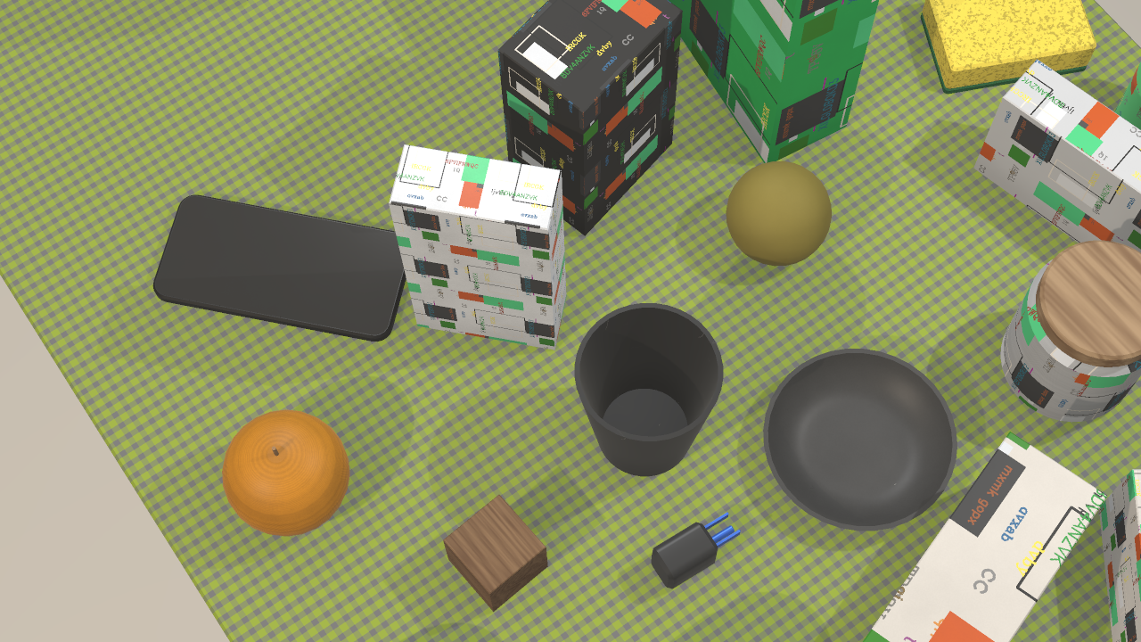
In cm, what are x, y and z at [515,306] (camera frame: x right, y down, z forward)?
(-3.3, -0.9, 108.1)

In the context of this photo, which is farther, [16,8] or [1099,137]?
[16,8]

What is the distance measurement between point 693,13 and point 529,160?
0.154m

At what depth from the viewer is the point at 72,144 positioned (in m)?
1.198

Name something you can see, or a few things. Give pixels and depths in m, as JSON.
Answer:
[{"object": "cup", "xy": [647, 384], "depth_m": 1.114}]

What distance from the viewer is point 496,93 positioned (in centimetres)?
120.9

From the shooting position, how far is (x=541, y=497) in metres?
1.095

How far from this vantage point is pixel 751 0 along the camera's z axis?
3.500 ft

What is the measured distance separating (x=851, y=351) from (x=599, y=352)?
16.7 cm

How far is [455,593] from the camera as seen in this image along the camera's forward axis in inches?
42.22

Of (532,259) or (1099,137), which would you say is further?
(1099,137)

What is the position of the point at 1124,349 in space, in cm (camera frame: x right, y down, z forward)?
(31.7, 1.6, 101.9)

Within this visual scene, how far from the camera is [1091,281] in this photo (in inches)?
40.80

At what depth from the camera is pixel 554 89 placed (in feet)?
3.357

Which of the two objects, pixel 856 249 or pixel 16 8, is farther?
pixel 16 8

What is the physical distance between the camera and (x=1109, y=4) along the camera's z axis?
203.4 centimetres

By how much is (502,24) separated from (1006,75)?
1.128 feet

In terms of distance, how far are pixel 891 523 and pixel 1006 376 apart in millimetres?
128
